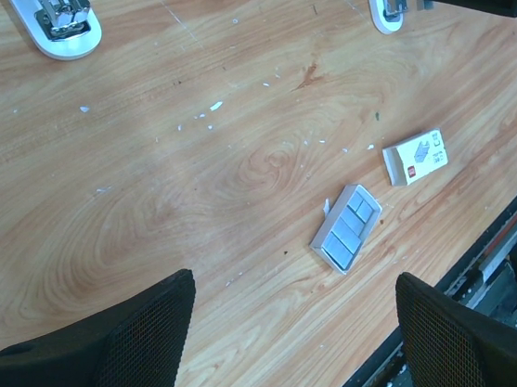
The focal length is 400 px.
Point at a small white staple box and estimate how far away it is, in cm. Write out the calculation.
Pixel: (414, 158)
Edge pixels: (408, 139), (423, 176)
Apparent size = √((423 - 408)² + (176 - 139)²) = 40 px
Actual size ≈ 3.1 cm
Depth = focal length × actual size / apparent size = 400 × 3.1 / 40 = 31.0 cm
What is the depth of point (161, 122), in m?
0.216
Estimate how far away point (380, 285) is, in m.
0.312
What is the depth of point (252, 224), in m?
0.249
